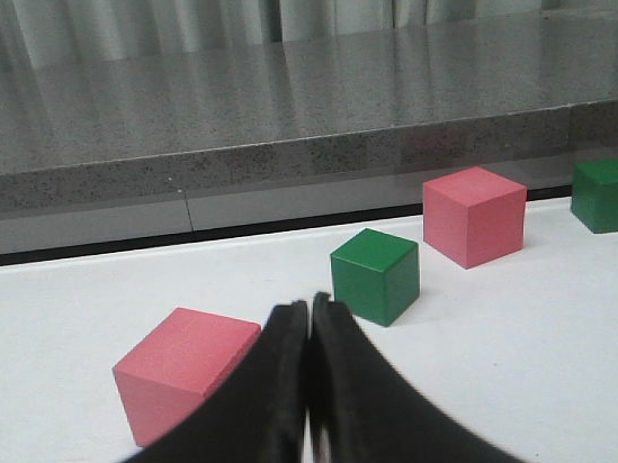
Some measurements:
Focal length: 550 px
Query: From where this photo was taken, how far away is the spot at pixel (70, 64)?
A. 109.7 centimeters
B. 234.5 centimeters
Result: A
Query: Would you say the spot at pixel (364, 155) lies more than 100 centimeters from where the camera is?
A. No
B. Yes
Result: A
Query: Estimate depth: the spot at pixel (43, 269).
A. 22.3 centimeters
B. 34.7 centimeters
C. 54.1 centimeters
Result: C
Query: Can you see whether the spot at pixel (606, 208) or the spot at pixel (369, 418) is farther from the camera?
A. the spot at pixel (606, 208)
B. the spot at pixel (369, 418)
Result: A
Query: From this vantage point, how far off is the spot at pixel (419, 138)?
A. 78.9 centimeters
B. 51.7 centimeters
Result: B
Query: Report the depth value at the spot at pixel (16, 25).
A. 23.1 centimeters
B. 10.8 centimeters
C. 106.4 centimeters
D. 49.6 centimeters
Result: C
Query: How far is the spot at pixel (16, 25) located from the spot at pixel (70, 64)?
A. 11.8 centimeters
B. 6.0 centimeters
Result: A
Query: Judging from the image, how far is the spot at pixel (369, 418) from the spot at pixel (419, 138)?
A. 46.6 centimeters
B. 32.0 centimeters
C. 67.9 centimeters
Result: A
